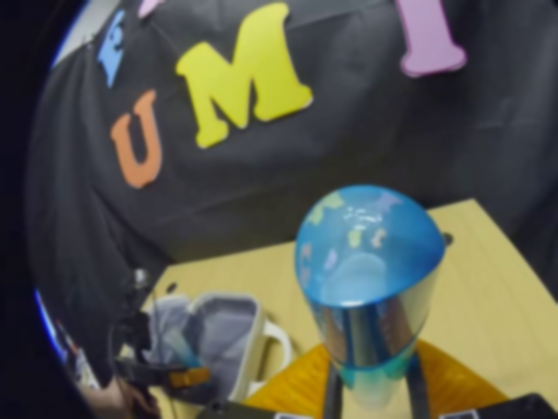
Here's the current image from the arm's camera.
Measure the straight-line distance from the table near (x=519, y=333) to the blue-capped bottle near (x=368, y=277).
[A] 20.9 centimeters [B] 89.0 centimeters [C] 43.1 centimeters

[C] 43.1 centimeters

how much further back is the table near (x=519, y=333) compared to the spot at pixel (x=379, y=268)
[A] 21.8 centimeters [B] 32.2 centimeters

[A] 21.8 centimeters

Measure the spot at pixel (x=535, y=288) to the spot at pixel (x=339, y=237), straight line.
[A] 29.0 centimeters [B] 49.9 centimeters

[B] 49.9 centimeters

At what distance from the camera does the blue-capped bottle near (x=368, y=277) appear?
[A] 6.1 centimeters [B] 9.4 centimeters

[A] 6.1 centimeters

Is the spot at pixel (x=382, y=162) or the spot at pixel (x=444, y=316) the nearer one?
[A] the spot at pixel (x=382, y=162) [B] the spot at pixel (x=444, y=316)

[B] the spot at pixel (x=444, y=316)

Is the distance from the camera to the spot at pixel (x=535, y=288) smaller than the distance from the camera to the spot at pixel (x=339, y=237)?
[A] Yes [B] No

[B] No

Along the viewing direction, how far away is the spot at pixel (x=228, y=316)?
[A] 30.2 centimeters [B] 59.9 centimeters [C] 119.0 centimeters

[B] 59.9 centimeters

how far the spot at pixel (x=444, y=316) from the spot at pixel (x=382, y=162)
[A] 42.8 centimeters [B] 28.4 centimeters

[A] 42.8 centimeters

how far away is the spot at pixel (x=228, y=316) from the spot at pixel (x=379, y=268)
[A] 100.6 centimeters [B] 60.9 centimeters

[B] 60.9 centimeters

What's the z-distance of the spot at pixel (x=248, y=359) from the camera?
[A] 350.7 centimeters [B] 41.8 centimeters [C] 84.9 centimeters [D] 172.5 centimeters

[B] 41.8 centimeters

